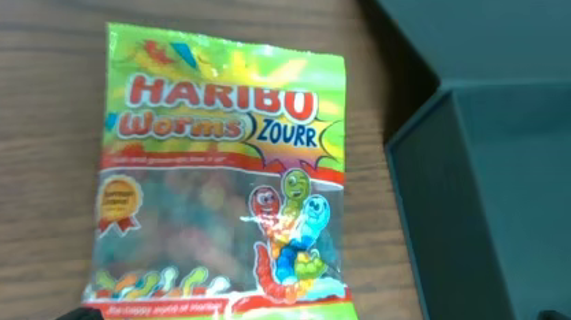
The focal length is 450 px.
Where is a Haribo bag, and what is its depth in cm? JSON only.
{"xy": [215, 286], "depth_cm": 21.9}
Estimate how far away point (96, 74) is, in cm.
26.0
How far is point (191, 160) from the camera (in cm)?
23.7
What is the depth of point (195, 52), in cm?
26.4
